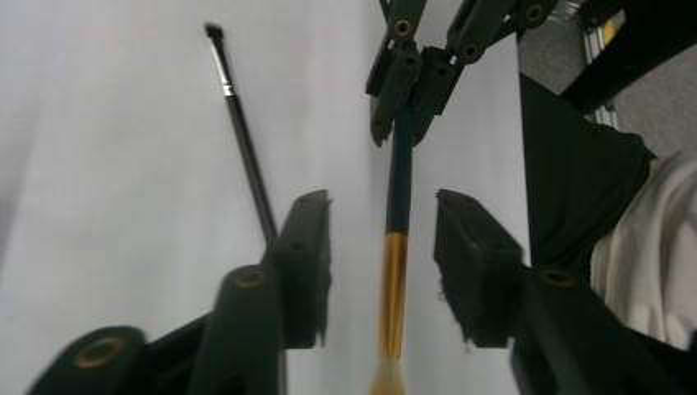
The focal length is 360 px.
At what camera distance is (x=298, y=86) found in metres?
0.222

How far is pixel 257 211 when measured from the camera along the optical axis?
0.196 meters

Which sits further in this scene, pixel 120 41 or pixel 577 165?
pixel 577 165

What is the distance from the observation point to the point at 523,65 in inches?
44.72

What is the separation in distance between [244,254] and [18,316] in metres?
0.101

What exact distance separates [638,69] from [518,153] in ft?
1.007

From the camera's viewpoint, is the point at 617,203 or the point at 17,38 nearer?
the point at 17,38

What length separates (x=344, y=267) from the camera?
0.653 feet

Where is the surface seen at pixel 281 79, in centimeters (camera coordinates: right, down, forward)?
(-4.2, -7.3, 22.1)

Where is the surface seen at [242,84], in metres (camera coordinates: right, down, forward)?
(-0.064, -0.068, 0.214)

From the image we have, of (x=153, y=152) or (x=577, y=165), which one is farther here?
(x=577, y=165)

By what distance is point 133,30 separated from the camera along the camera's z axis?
208 mm

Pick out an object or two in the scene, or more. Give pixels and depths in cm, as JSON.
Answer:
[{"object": "brush", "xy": [396, 247], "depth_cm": 11.0}]

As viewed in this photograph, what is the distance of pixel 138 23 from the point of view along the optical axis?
21.0cm

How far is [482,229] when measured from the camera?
0.271 feet

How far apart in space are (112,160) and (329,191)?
0.117 metres

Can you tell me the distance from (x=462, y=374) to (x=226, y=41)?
0.240 meters

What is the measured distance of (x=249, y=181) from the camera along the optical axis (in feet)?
0.654
